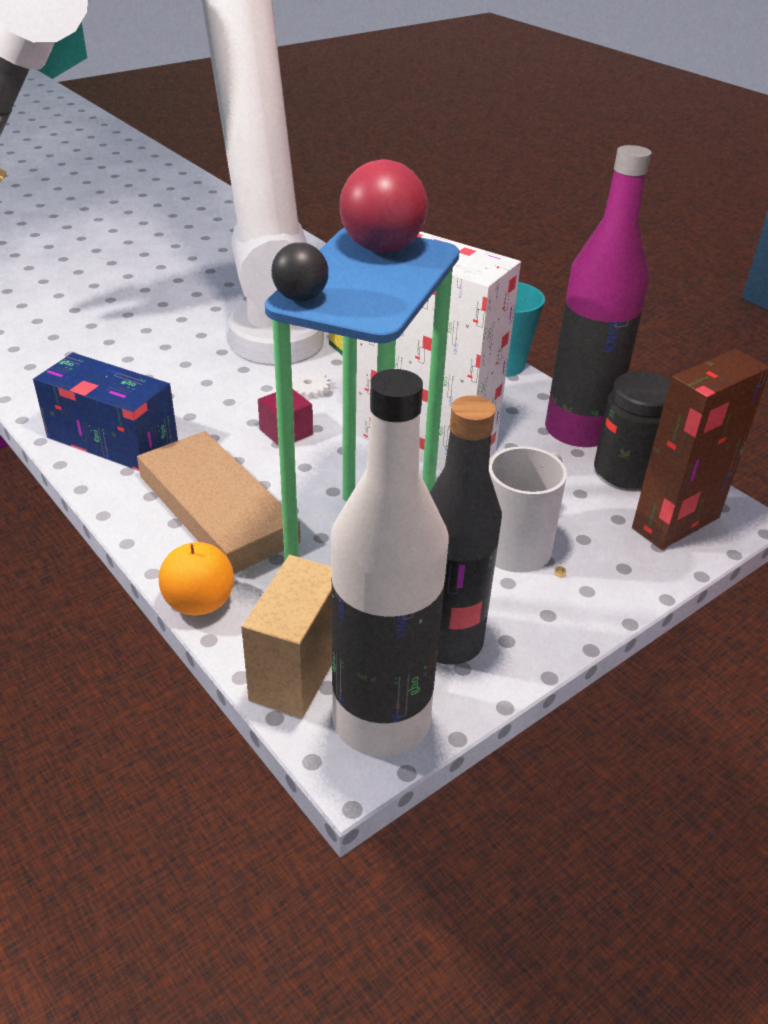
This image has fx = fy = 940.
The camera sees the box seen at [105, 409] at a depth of 0.918 m.
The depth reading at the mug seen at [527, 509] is 0.804 m.
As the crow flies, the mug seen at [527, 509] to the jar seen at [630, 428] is 0.170 m.
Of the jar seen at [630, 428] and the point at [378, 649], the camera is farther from the jar seen at [630, 428].
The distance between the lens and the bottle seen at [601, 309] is 0.903 m.
